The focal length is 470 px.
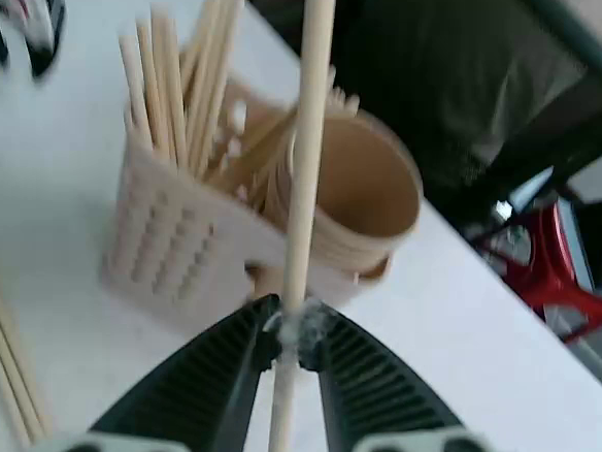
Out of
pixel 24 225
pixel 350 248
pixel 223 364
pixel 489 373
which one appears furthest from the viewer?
pixel 489 373

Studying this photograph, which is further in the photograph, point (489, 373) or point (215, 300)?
point (489, 373)

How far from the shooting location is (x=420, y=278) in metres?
0.514

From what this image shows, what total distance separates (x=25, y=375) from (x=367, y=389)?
0.959 feet

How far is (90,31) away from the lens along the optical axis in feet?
1.523

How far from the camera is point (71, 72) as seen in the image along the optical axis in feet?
1.421

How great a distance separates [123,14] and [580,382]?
0.658 meters

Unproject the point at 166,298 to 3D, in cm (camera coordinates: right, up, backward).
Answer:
(-10.7, -5.8, -37.2)

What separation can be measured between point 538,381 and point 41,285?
0.503m

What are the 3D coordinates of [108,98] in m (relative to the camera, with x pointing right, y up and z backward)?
(-0.181, 0.120, -0.440)

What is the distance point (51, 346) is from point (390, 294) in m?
0.310

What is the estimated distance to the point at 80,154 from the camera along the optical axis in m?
0.400

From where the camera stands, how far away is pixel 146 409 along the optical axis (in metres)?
0.087

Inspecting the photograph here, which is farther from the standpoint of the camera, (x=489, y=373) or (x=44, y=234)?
(x=489, y=373)

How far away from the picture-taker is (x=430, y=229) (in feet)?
1.833

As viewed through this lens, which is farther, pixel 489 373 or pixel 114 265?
pixel 489 373

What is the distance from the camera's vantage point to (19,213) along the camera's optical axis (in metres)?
0.354

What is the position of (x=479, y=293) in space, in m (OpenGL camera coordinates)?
(0.206, -0.078, -0.545)

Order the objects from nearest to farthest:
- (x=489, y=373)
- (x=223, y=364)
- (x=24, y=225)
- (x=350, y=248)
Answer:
(x=223, y=364) → (x=350, y=248) → (x=24, y=225) → (x=489, y=373)

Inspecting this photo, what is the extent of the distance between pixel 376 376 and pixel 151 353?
0.290m

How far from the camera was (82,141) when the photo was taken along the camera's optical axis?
0.407 m

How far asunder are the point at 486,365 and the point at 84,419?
38.8 cm

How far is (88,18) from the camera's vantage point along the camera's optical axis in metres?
0.471
